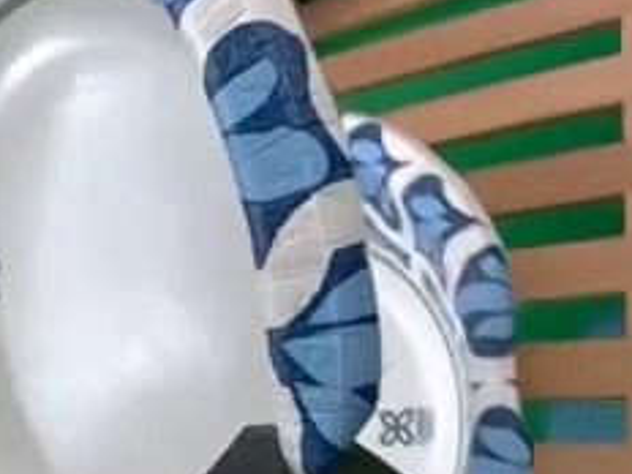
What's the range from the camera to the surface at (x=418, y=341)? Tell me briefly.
Looks like 21.7 centimeters.
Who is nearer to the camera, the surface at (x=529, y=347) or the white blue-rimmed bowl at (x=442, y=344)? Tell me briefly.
The white blue-rimmed bowl at (x=442, y=344), by the look of it.
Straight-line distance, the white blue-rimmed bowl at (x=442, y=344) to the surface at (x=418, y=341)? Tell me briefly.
About 0.8 centimeters apart.
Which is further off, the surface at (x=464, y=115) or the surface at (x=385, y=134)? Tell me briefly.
Probably the surface at (x=464, y=115).
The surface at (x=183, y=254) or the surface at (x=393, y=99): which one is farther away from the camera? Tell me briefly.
The farther one is the surface at (x=393, y=99).
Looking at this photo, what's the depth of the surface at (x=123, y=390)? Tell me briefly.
I'd say 15.6 centimeters.
